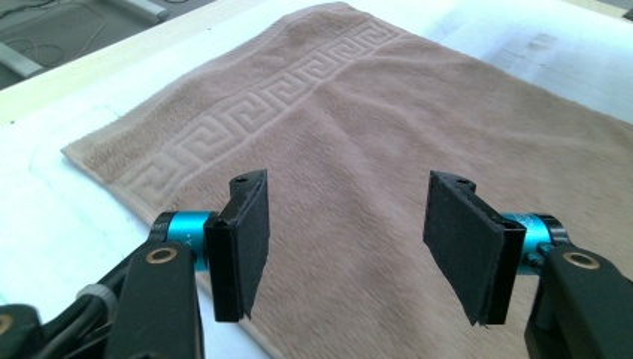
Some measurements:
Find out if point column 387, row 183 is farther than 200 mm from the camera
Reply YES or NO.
YES
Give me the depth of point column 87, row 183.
225 mm
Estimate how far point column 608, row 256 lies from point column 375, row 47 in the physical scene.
277 mm
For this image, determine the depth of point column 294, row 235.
212 mm
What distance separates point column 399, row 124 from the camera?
284 mm
